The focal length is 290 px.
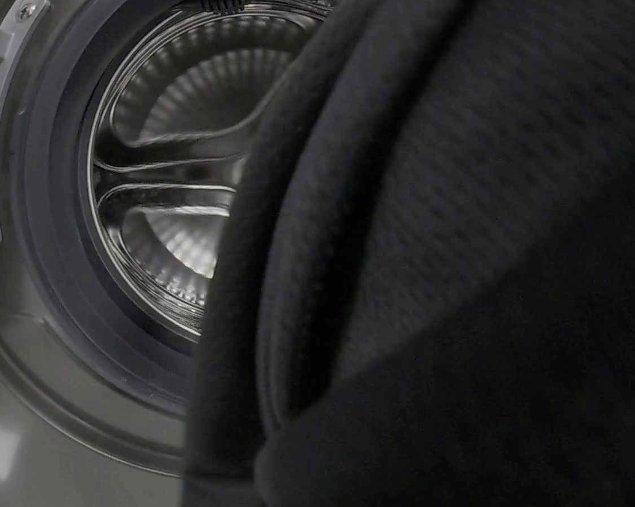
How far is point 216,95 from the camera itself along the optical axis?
1.283 feet

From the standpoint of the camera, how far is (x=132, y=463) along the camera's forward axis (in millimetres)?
166

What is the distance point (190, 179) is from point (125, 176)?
9.3 cm

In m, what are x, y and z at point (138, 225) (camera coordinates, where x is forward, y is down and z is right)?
(0.411, -0.049, -0.264)

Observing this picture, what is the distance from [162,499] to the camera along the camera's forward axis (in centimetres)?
18.3

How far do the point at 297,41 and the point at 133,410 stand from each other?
0.472 meters

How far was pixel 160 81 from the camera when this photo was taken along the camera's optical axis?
36.8cm

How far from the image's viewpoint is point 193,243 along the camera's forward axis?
1.441ft

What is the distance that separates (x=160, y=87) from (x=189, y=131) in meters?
0.079

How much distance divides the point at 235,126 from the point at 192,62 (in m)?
0.118

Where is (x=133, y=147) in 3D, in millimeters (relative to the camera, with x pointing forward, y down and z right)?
(376, -153, -255)

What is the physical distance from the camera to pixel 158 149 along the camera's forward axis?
38.4 centimetres

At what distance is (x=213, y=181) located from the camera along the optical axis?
0.412 m

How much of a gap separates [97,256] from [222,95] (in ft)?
0.993

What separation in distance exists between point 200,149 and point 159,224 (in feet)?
0.410

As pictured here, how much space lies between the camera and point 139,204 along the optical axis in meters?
0.402

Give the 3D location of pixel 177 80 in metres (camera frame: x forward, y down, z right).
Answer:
(0.374, -0.246, -0.197)

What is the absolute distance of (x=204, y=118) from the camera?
0.391m
